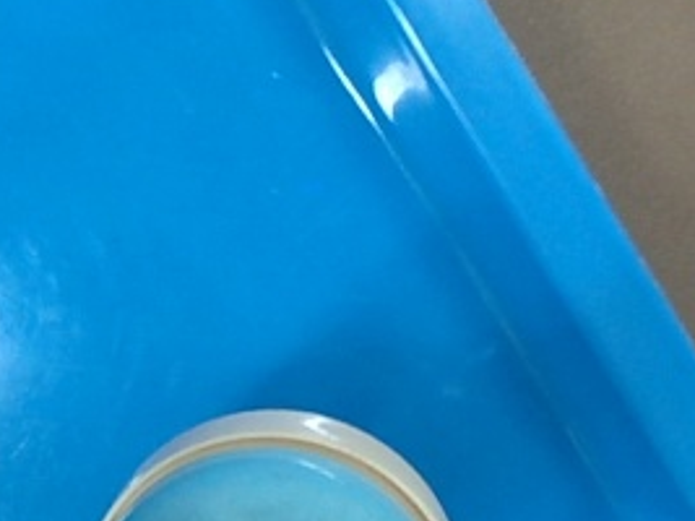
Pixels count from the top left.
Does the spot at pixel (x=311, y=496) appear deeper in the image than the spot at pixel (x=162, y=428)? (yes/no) no
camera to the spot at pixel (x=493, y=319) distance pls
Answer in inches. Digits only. 7.8
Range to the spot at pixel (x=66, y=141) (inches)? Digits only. 7.7
